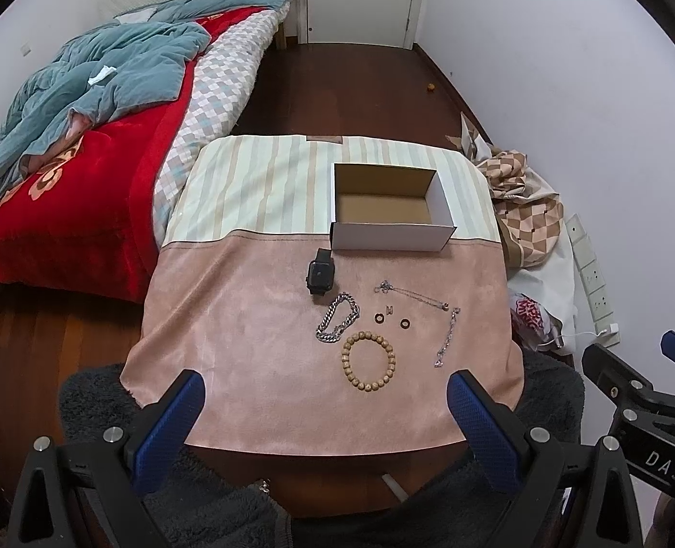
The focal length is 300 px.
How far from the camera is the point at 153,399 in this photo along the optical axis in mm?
324

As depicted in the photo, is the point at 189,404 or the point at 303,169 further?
the point at 303,169

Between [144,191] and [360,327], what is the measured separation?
0.442 meters

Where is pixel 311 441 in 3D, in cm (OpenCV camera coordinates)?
(-3.1, 21.0, 32.6)

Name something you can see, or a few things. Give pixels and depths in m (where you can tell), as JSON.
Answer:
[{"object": "red blanket", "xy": [57, 209]}, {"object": "wooden bead bracelet", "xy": [369, 362]}, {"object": "thick silver chain bracelet", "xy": [337, 323]}, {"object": "open cardboard box", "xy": [390, 236], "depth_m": 0.420}, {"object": "black smartwatch", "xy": [321, 277], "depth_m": 0.382}, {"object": "thin silver chain", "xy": [411, 293]}]

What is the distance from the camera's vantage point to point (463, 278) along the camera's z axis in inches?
17.55

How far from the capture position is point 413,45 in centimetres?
190.9

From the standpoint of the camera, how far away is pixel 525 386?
0.366m

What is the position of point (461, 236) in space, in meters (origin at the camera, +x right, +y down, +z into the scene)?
(0.217, -0.066, 0.483)

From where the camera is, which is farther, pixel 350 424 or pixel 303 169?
pixel 303 169

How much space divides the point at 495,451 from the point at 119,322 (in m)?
1.095

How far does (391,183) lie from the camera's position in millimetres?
483

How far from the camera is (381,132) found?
1.298 m

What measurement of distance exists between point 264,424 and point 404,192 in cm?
43.2

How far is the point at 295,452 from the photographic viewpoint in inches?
12.52

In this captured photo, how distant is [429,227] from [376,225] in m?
0.078

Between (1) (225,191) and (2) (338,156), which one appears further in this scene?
(2) (338,156)

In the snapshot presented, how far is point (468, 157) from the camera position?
0.954 m
